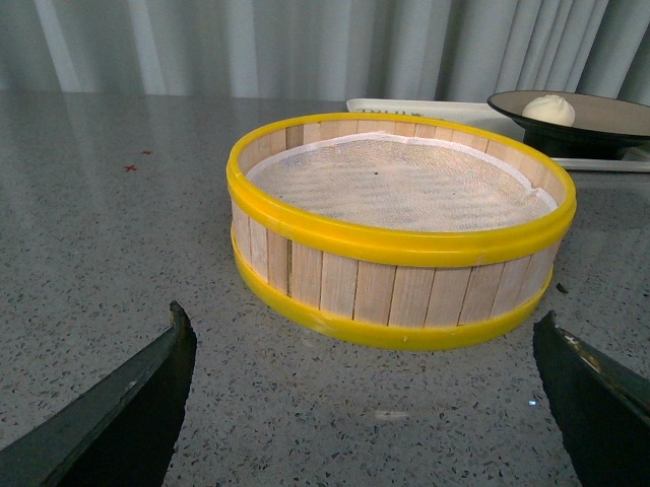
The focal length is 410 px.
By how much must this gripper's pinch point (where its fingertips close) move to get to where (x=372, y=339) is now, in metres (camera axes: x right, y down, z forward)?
(0.015, 0.024, 0.102)

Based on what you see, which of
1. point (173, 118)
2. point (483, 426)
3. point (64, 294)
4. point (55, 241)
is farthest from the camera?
point (173, 118)

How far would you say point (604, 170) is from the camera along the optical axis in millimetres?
461

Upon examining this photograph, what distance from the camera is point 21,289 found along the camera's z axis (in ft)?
0.773

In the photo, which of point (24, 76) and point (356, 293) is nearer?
point (356, 293)

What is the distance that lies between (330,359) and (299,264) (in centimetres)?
4.9

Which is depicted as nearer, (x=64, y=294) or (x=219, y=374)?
(x=219, y=374)

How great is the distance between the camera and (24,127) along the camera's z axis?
0.515m

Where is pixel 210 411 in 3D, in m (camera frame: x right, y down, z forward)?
(-0.048, 0.069, 0.172)

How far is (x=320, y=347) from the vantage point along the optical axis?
20.7 cm

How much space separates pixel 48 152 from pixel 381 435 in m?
0.458

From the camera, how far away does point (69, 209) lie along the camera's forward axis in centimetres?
32.4

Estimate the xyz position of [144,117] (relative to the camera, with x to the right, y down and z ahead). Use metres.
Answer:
(-0.259, -0.191, 0.580)

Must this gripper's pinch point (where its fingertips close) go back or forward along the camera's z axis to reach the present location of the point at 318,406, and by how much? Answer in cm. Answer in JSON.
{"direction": "forward", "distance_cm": 7.4}

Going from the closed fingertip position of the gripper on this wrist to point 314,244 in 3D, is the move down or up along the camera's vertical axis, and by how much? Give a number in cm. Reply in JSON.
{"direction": "up", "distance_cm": 2.4}

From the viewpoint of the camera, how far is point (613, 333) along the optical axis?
0.225 m

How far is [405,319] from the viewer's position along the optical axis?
7.73 inches

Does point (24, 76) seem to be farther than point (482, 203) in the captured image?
Yes

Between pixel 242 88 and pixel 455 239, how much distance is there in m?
0.625

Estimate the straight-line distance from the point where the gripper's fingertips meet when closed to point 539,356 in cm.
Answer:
4.4

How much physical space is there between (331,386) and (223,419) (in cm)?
4.9

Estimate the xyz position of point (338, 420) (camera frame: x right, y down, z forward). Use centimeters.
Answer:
(0.6, 7.2, 17.0)

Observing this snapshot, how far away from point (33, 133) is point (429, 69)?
23.42 inches

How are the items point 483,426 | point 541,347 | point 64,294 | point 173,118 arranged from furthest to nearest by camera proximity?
point 173,118
point 64,294
point 483,426
point 541,347

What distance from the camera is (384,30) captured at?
0.678m

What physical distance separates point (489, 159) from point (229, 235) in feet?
0.703

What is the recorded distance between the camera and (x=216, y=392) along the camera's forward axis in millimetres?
180
